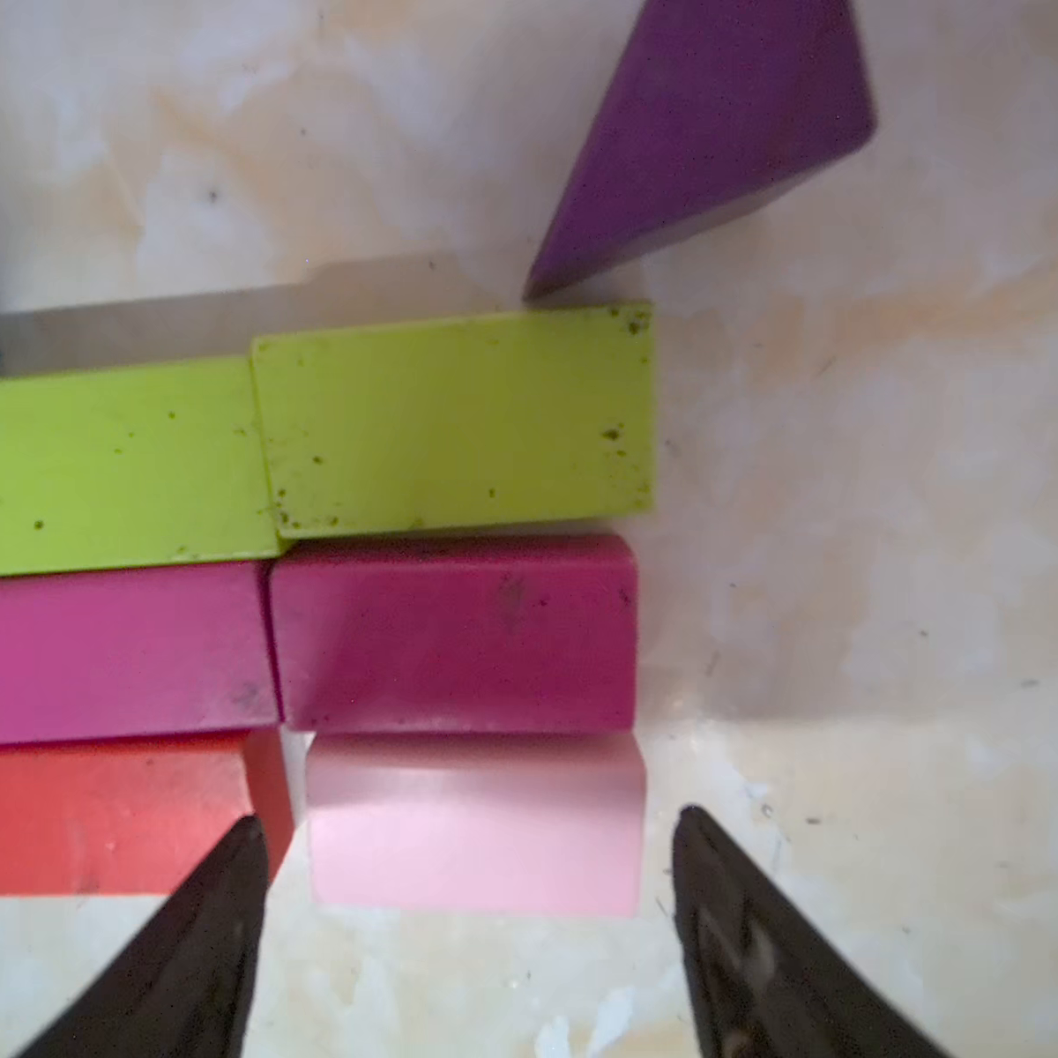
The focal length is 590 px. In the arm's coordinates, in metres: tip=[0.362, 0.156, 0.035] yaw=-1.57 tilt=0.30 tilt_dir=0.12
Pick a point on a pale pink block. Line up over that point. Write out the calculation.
Pale pink block: pixel (448, 821)
Where the gripper would land: (465, 816)
Error right in the image ≈ -0.003 m
Error up in the image ≈ -0.001 m
Image right, in the arm's axes = (cos(yaw), sin(yaw)) = (cos(-1.57), sin(-1.57)) = (0.001, -1.000)
Image up, in the arm's axes = (-sin(yaw), cos(yaw)) = (1.000, 0.001)
Move = error right * image right + error up * image up = -0.003 * (0.001, -1.000) + (-0.001) * (1.000, 0.001) = (-0.001, 0.003) m
Target = tip + move = (0.362, 0.156) + (-0.001, 0.003) = (0.361, 0.159) m
Distance to move = sqrt((-0.001)^2 + 0.003^2) = 0.003 m
Lined up before moving (within 0.02 m)? 0.003 < 0.02, so yes
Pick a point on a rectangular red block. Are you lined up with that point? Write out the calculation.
Rectangular red block: pixel (95, 817)
Where the gripper would land: (465, 816)
Error right in the image ≈ -0.068 m
Error up in the image ≈ -0.003 m
Image right, in the arm's axes = (cos(yaw), sin(yaw)) = (cos(-1.57), sin(-1.57)) = (0.001, -1.000)
Image up, in the arm's axes = (-sin(yaw), cos(yaw)) = (1.000, 0.001)
Move = error right * image right + error up * image up = -0.068 * (0.001, -1.000) + (-0.003) * (1.000, 0.001) = (-0.003, 0.068) m
Target = tip + move = (0.362, 0.156) + (-0.003, 0.068) = (0.359, 0.224) m
Distance to move = sqrt((-0.003)^2 + 0.068^2) = 0.068 m
Lined up (within 0.02 m)? 0.068 >= 0.02, so no
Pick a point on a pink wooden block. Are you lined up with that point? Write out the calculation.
Pink wooden block: pixel (483, 633)
Where the gripper would land: (465, 816)
Error right in the image ≈ 0.003 m
Error up in the image ≈ 0.033 m
Image right, in the arm's axes = (cos(yaw), sin(yaw)) = (cos(-1.57), sin(-1.57)) = (0.001, -1.000)
Image up, in the arm's axes = (-sin(yaw), cos(yaw)) = (1.000, 0.001)
Move = error right * image right + error up * image up = 0.003 * (0.001, -1.000) + 0.033 * (1.000, 0.001) = (0.033, -0.003) m
Target = tip + move = (0.362, 0.156) + (0.033, -0.003) = (0.395, 0.153) m
Distance to move = sqrt(0.033^2 + (-0.003)^2) = 0.033 m
Lined up (within 0.02 m)? 0.033 >= 0.02, so no
